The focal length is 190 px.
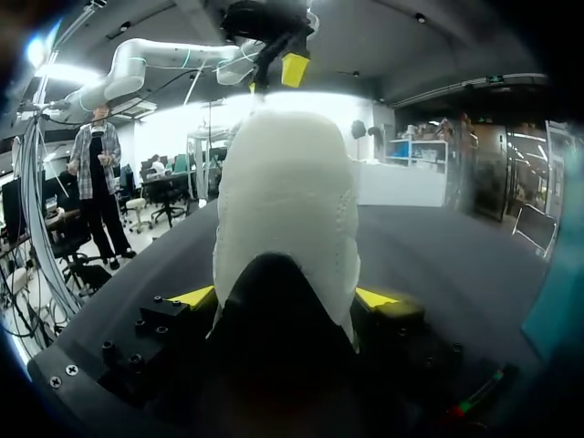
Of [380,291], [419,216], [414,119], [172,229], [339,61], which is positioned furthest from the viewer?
[414,119]

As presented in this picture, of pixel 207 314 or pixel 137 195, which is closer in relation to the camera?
pixel 207 314

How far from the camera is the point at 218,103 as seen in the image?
3.780 metres

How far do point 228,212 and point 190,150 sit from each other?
231.2 cm

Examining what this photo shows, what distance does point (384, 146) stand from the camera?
14.129 feet

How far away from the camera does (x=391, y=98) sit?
3.573 metres

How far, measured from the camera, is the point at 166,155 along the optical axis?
3.992 metres

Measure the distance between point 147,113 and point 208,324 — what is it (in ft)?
18.023

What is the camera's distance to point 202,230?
0.287 meters

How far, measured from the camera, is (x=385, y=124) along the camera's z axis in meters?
4.166

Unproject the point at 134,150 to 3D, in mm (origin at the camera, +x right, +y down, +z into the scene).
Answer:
(-3928, -1848, 3598)

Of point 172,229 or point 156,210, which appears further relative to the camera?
point 156,210

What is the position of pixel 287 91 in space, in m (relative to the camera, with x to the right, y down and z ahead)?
(0.043, -3.201, 3.990)

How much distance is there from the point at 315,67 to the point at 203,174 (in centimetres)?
373.4

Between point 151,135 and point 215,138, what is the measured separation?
142.16 inches

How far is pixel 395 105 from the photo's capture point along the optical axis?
148.17 inches

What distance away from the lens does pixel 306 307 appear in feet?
0.215

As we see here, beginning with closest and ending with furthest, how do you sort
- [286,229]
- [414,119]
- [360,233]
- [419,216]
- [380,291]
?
[286,229]
[380,291]
[360,233]
[419,216]
[414,119]

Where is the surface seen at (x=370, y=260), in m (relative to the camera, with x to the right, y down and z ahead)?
(0.093, 0.043, 0.194)

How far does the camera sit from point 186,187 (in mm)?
2328

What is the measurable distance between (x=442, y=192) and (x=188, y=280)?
0.611m

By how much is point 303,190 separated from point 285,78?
17.7 centimetres

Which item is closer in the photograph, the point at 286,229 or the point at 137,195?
the point at 286,229
